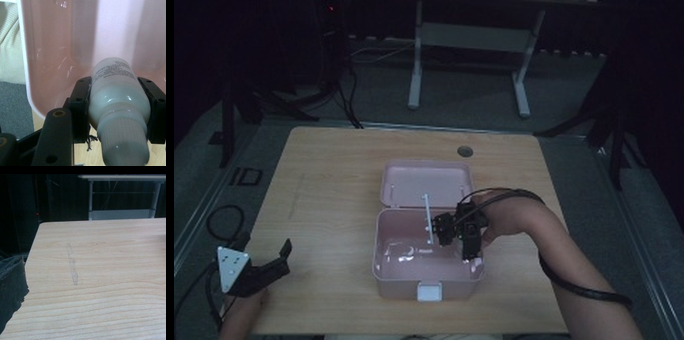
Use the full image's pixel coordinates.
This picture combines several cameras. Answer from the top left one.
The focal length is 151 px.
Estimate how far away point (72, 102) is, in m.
0.08
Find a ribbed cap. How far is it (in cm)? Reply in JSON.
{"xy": [123, 145], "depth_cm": 5.7}
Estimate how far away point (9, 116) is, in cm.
109.9
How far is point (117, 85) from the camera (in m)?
0.08
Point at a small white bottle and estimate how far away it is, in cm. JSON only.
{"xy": [118, 100], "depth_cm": 7.4}
